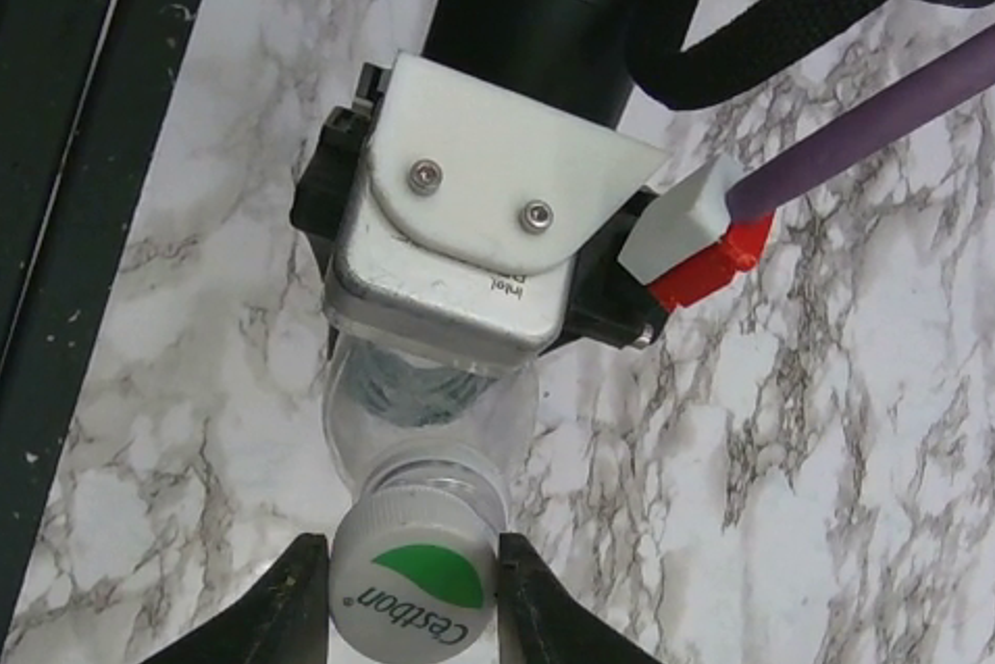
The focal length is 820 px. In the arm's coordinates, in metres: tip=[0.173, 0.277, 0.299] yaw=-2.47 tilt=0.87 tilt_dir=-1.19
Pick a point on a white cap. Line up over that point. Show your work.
White cap: pixel (413, 550)
Going straight down, the gripper lands at: (415, 553)
Error right in the picture ≈ -0.002 m
Error up in the picture ≈ 0.001 m
Picture right, in the arm's axes = (cos(yaw), sin(yaw)) = (cos(-2.47), sin(-2.47)) = (-0.783, -0.622)
Picture up, in the arm's axes = (-sin(yaw), cos(yaw)) = (0.622, -0.783)
Move = error right × picture right + error up × picture up = -0.002 × (-0.783, -0.622) + 0.001 × (0.622, -0.783) = (0.002, 0.000) m
New position = tip + move = (0.173, 0.277) + (0.002, 0.000) = (0.175, 0.277) m
Distance to move = √(0.002² + 0.000²) = 0.002 m
Lined up before moving (within 0.02 m)? 0.002 < 0.02, so yes
